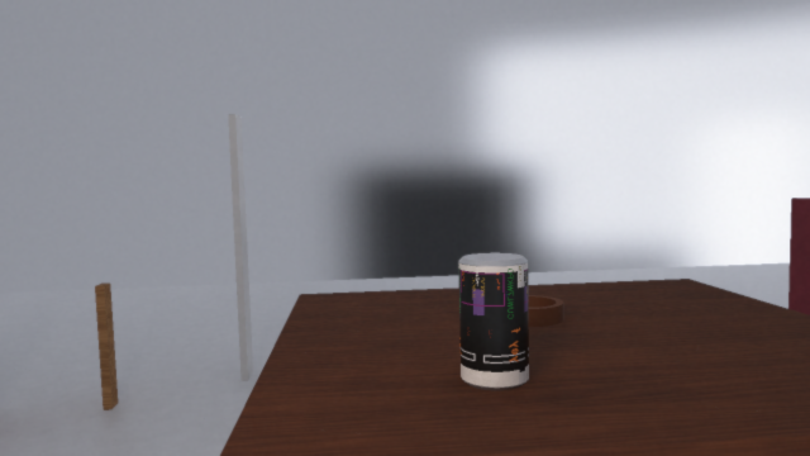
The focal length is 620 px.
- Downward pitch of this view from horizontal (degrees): 5
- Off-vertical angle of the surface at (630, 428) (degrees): 90
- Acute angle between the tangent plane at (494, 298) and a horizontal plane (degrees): 90
